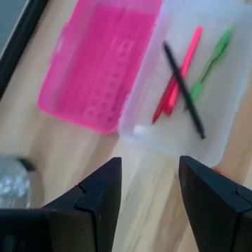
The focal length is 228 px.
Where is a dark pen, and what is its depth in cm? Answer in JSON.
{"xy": [184, 91], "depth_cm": 30.7}
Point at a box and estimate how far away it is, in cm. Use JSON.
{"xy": [171, 133], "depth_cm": 31.1}
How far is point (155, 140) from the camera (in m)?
0.314
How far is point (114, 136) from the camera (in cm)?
33.3
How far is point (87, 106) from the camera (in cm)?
34.8
